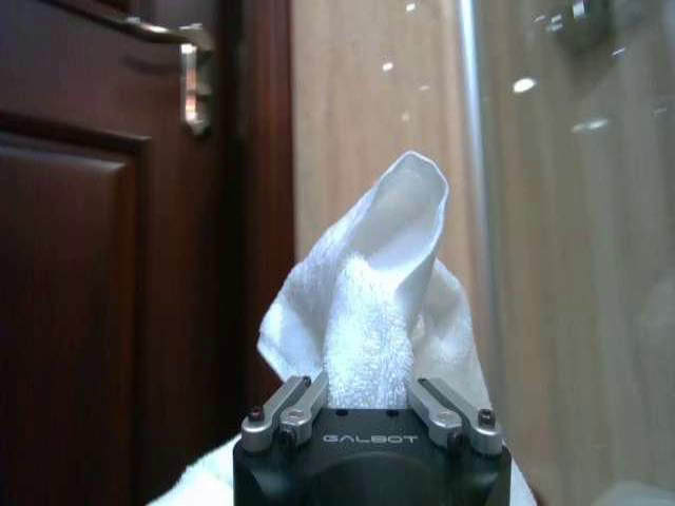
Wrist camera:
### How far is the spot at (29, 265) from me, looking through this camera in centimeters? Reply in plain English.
Depth: 43.1 centimetres.

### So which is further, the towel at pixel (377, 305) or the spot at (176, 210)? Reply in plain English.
The spot at (176, 210) is deeper.

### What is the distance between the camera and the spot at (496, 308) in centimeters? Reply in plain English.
Maybe 78.8 centimetres.

